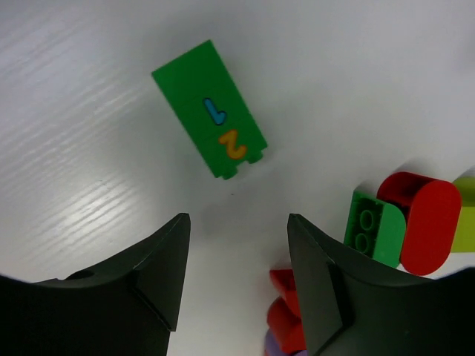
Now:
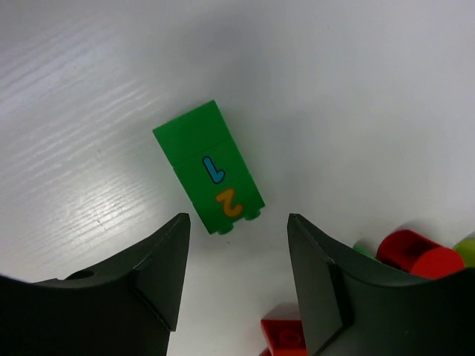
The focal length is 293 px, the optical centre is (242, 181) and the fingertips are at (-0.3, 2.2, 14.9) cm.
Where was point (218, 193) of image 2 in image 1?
[221, 135]
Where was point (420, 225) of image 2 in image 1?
[418, 165]
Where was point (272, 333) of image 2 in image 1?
[282, 280]
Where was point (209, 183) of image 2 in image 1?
[211, 125]
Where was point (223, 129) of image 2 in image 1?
[222, 69]
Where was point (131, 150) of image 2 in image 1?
[130, 102]
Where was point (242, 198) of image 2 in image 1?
[245, 139]
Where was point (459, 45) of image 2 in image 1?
out of view
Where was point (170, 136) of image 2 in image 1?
[169, 77]
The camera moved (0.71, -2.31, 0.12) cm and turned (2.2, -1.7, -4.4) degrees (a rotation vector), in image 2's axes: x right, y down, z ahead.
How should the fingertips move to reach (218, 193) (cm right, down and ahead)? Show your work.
Same point in image 1: (221, 135)
Lens distortion: small
With the camera's turn undone = (221, 135) rotated by (-2.2, 1.7, 4.4) degrees = (233, 145)
Disparity in y = 145 − 193 = -48 px
Pixels from centre = 145 − 181 = -36 px
Depth = (focal length × move down − pixels from centre × move ahead) ÷ disparity = (293 × (-2.31) − (-36) × 0.12) ÷ (-48) = (-676.83 − (-4.32)) ÷ (-48) = -672.51 ÷ (-48) = 14.0 cm
Right of the camera = (x − centre x) × depth ÷ focal length = (218 − 242) × 14.0 ÷ 293 = -1.1 cm
Down from the camera = (y − centre y) × depth ÷ focal length = (193 − 181) × 14.0 ÷ 293 = 0.6 cm
Offset = (right, down, depth) − fingertips = (-1.1, 0.6, 14.0) − (-0.3, 2.2, 14.9) = (-0.8, -1.6, -0.9) cm
Between the fingers? maybe
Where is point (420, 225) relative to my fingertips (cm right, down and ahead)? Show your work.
Same point in image 1: (418, 165)
Lens distortion: small
With the camera's turn undone = (418, 165) rotated by (-2.2, 1.7, 4.4) degrees = (430, 190)
Disparity in y = 190 − 225 = -35 px
Pixels from centre = 190 − 181 = 9 px
Depth = (focal length × move down − pixels from centre × move ahead) ÷ disparity = (293 × (-2.31) − 9 × 0.12) ÷ (-35) = (-676.83 − 1.08) ÷ (-35) = -677.91 ÷ (-35) = 19.4 cm
Right of the camera = (x − centre x) × depth ÷ focal length = (420 − 242) × 19.4 ÷ 293 = 11.8 cm
Down from the camera = (y − centre y) × depth ÷ focal length = (225 − 181) × 19.4 ÷ 293 = 2.9 cm
Offset = (right, down, depth) − fingertips = (11.8, 2.9, 19.4) − (-0.3, 2.2, 14.9) = (12.1, 0.7, 4.5) cm
Between the fingers? no
